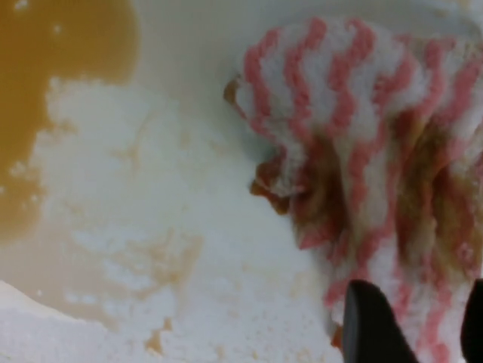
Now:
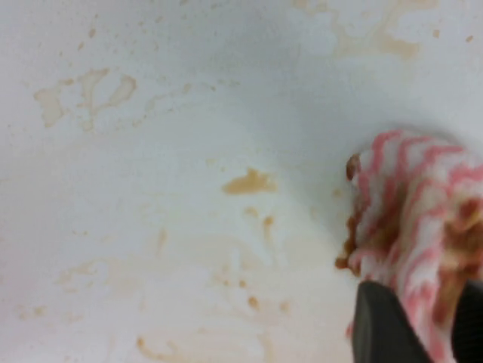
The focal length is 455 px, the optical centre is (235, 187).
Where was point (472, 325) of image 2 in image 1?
on the gripper
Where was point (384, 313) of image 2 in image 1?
on the gripper
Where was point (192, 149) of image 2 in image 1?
out of view
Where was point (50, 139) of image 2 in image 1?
out of view
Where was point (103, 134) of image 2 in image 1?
out of view
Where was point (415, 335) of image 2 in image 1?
on the gripper
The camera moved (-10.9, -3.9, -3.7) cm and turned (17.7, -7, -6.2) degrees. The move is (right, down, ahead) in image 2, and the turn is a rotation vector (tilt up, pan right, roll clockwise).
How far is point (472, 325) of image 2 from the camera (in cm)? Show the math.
Match in image 1: it moves with the camera, so can't triangulate
Estimated depth ~ 10.7 cm
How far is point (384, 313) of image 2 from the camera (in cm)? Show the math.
Match in image 1: it moves with the camera, so can't triangulate
Estimated depth ~ 9.4 cm
